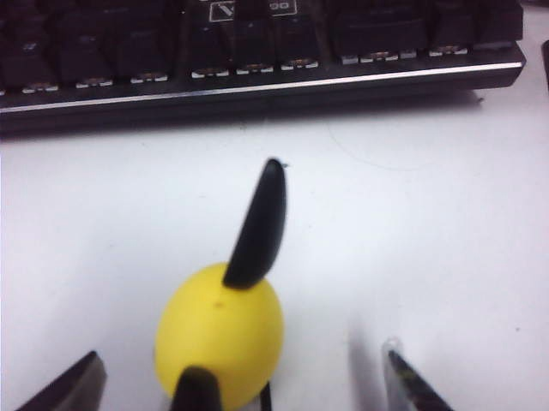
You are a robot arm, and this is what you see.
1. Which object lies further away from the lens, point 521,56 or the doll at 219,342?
point 521,56
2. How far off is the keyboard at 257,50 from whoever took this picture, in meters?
~0.162 m
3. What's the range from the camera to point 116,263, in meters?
~0.144 m
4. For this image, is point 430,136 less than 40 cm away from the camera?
yes
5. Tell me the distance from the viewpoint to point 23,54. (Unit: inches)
~6.4 in
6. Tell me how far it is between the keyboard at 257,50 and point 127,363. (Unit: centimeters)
~12.6 cm
